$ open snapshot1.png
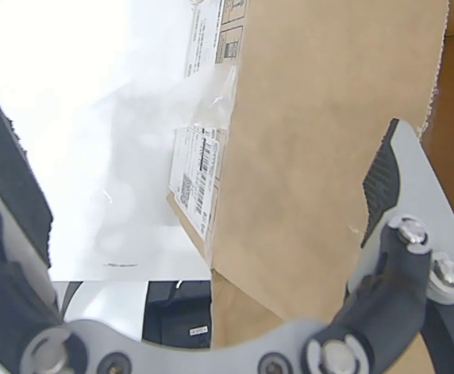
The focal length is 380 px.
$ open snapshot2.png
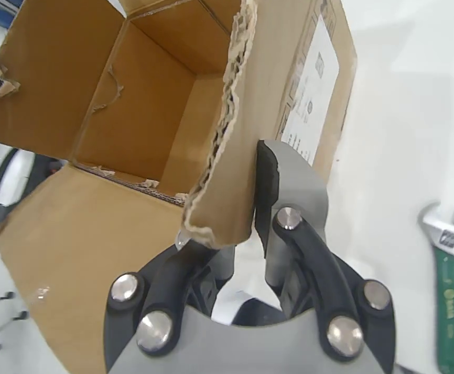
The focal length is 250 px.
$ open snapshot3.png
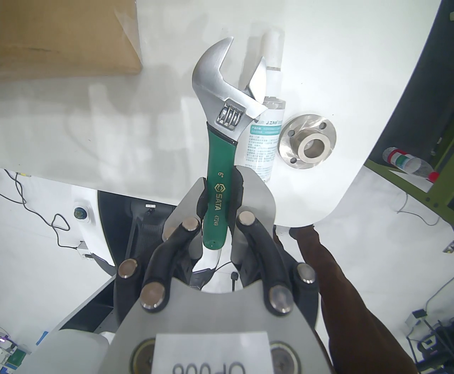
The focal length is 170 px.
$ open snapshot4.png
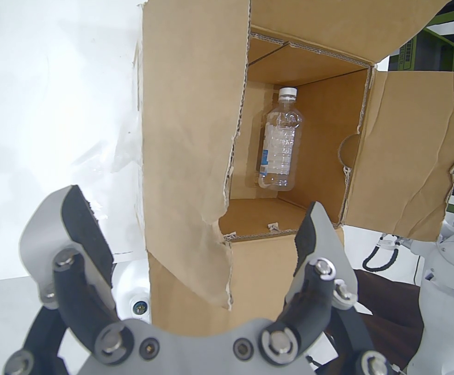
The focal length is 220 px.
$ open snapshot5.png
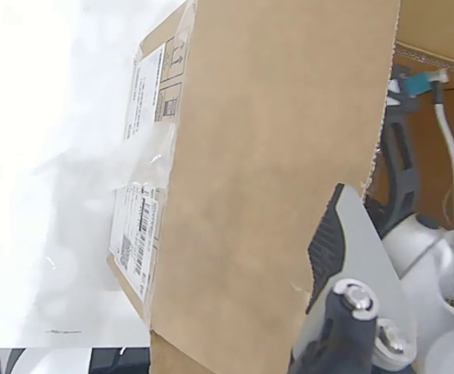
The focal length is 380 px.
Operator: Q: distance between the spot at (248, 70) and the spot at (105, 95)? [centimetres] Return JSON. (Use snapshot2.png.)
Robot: {"answer_cm": 33.5}
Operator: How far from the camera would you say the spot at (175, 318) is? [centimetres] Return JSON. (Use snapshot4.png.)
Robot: {"answer_cm": 22.7}
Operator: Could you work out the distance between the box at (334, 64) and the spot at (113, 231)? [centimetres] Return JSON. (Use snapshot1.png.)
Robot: {"answer_cm": 31.2}
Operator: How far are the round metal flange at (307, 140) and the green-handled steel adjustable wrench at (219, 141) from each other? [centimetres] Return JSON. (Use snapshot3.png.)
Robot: {"answer_cm": 9.0}
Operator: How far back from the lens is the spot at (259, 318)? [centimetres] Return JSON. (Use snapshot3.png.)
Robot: {"answer_cm": 5.2}
